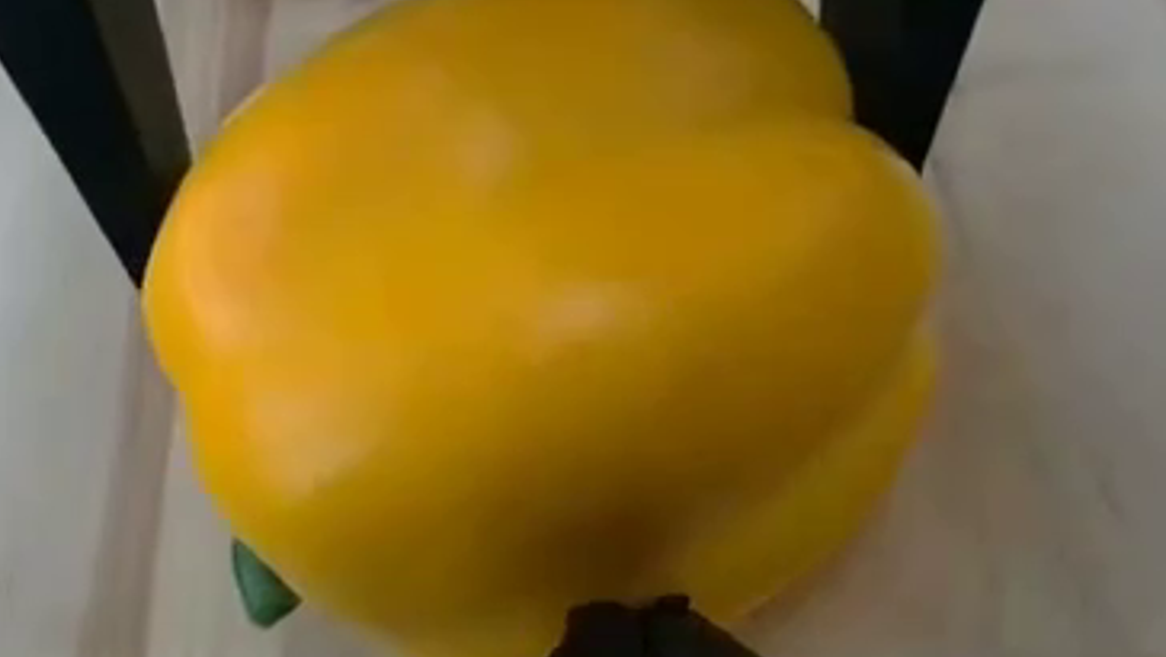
Input: How wide does the ribbed orange pumpkin-shaped pepper measure? [inches] A rough figure will do. Just the number.
Output: 3
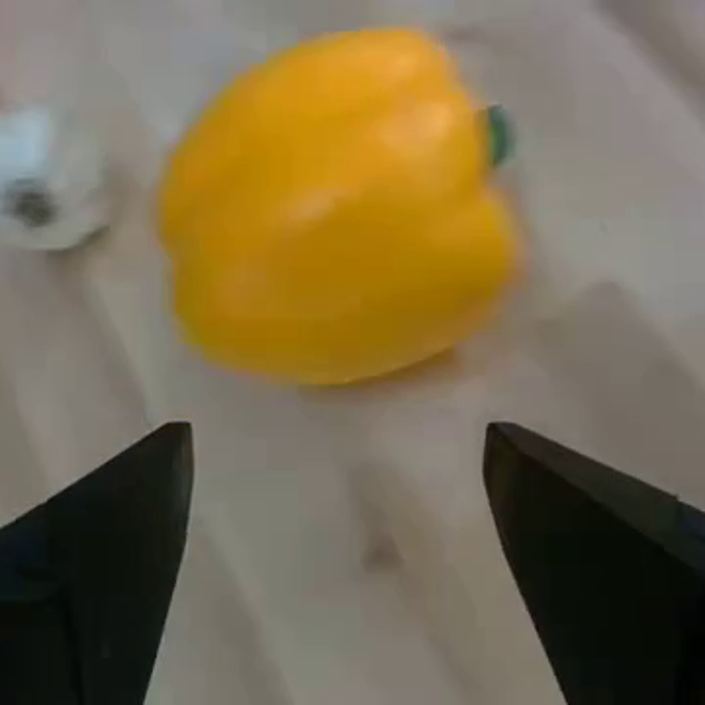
Input: How wide does the plump yellow toy pepper measure? [inches] A rough figure will do. Just the number.
Output: 3
